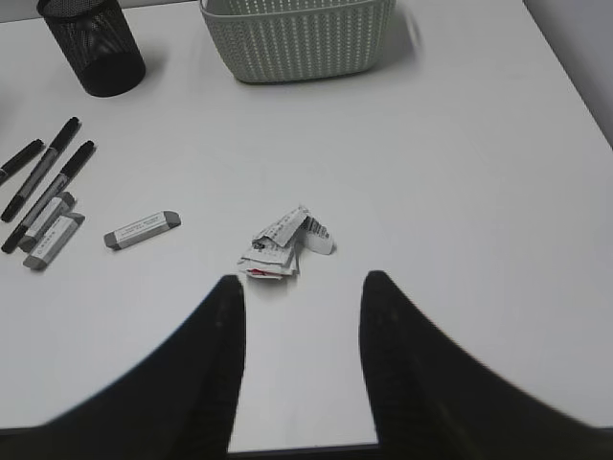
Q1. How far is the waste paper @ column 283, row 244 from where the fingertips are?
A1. 23.4 centimeters

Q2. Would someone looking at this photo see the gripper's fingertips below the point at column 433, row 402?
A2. no

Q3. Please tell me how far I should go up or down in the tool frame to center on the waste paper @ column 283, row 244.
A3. 9.6 centimeters down

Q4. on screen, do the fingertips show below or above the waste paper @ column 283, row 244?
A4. below

